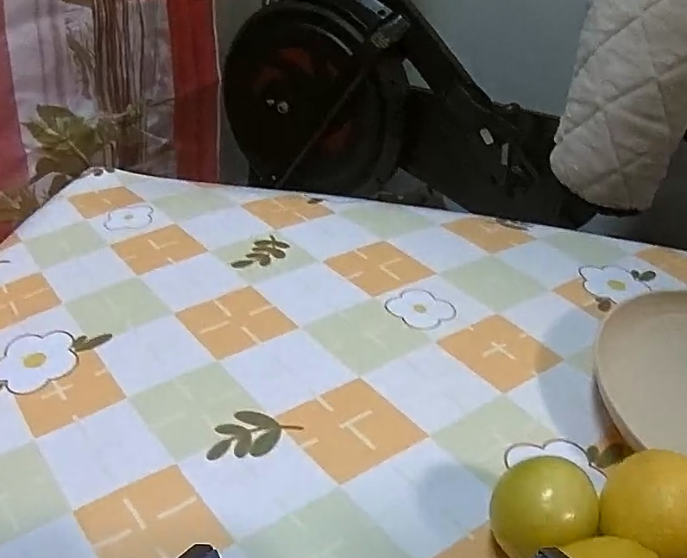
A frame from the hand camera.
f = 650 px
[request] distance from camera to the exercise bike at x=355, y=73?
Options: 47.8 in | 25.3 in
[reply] 47.8 in
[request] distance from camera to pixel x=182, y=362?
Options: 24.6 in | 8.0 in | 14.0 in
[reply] 14.0 in
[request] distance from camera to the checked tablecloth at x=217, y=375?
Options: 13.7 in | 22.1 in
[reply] 13.7 in
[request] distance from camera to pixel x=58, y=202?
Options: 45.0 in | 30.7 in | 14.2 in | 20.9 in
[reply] 20.9 in
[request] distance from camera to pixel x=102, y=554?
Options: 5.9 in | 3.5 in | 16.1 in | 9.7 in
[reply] 9.7 in
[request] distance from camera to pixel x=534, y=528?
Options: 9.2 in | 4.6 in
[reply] 9.2 in
